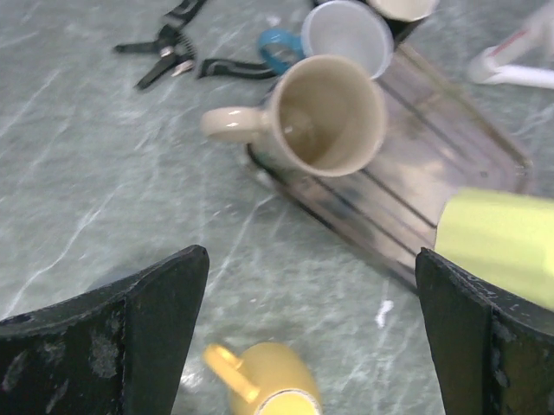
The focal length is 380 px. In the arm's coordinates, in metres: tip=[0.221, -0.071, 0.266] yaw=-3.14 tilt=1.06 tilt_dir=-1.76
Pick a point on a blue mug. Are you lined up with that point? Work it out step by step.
Blue mug: at (345, 30)
Going straight down, the gripper lands at: (238, 258)
Gap right in the image ≈ 0.077 m
Gap up in the image ≈ 0.213 m
Image right, in the arm's axes = (cos(yaw), sin(yaw)) = (cos(-3.14), sin(-3.14)) = (-1.000, -0.002)
Image up, in the arm's axes = (-sin(yaw), cos(yaw)) = (0.002, -1.000)
Move = gap right * image right + gap up * image up = 0.077 * (-1.000, -0.002) + 0.213 * (0.002, -1.000) = (-0.077, -0.213) m
Goal = tip + move = (0.221, -0.071) + (-0.077, -0.213) = (0.144, -0.284) m
Length of the move = sqrt((-0.077)^2 + (-0.213)^2) = 0.226 m
Lined up (within 0.02 m)? 0.226 >= 0.02, so no
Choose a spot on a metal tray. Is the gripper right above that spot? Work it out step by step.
Metal tray: at (447, 151)
Going straight down, the gripper lands at: (238, 258)
Gap right in the image ≈ 0.255 m
Gap up in the image ≈ 0.141 m
Image right, in the arm's axes = (cos(yaw), sin(yaw)) = (cos(-3.14), sin(-3.14)) = (-1.000, -0.002)
Image up, in the arm's axes = (-sin(yaw), cos(yaw)) = (0.002, -1.000)
Move = gap right * image right + gap up * image up = 0.255 * (-1.000, -0.002) + 0.141 * (0.002, -1.000) = (-0.255, -0.142) m
Goal = tip + move = (0.221, -0.071) + (-0.255, -0.142) = (-0.034, -0.213) m
Length of the move = sqrt((-0.255)^2 + (-0.142)^2) = 0.292 m
Lined up (within 0.02 m)? 0.292 >= 0.02, so no
